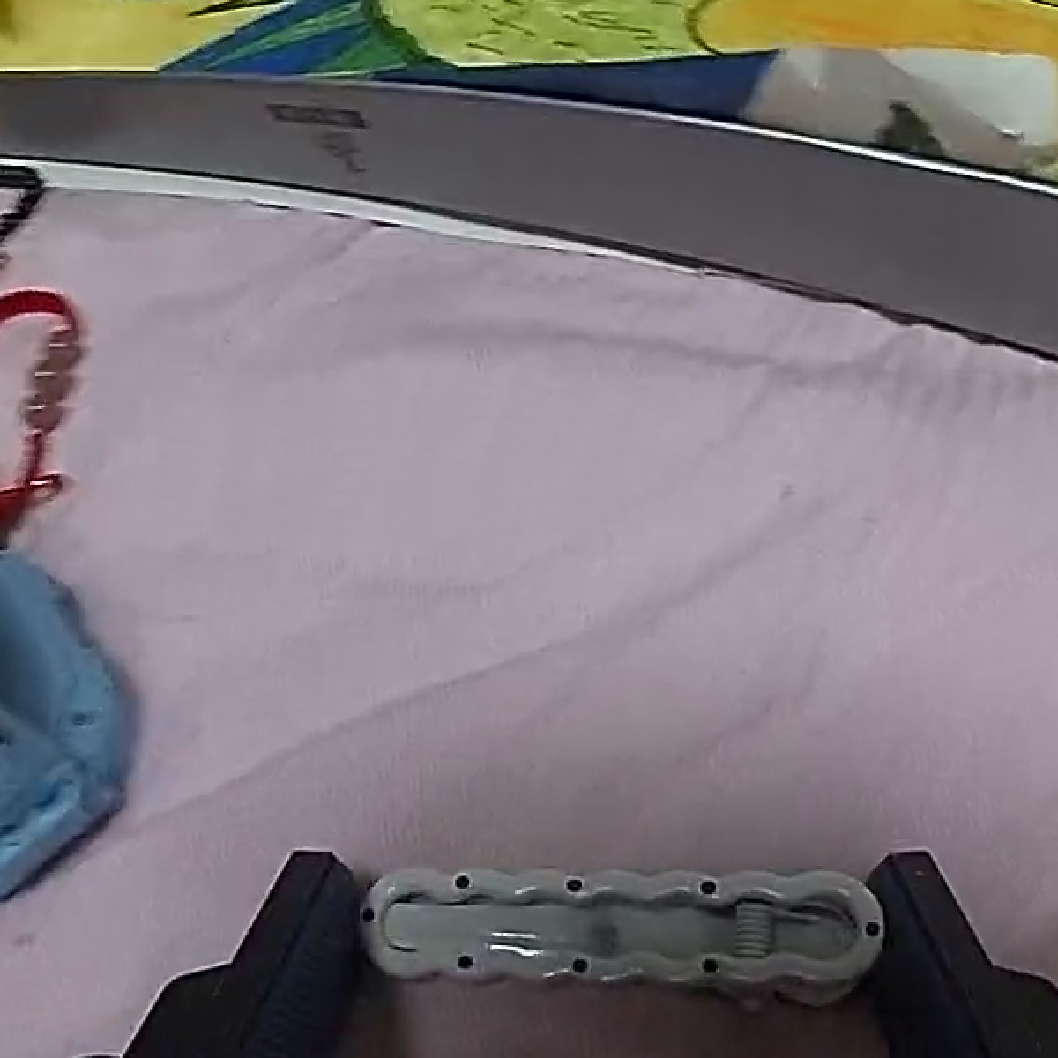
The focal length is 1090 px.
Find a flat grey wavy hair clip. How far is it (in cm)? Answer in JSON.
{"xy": [625, 937], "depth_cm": 11.1}
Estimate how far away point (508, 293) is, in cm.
18.1
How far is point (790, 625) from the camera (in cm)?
13.6
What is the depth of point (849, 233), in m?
0.157
